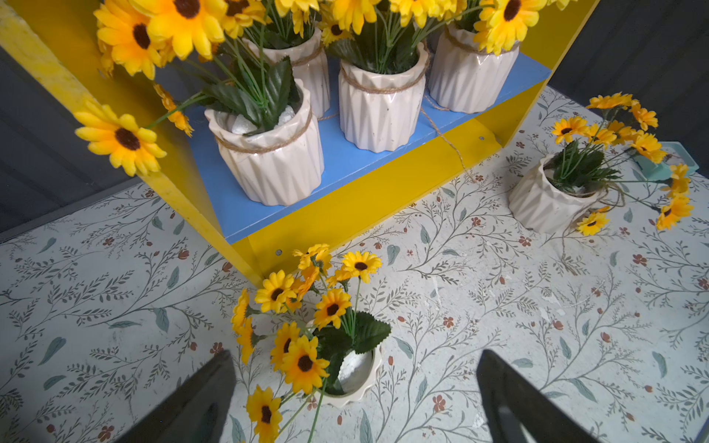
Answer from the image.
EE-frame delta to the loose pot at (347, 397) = 0 inches left, then 6 inches down, then 3 inches forward
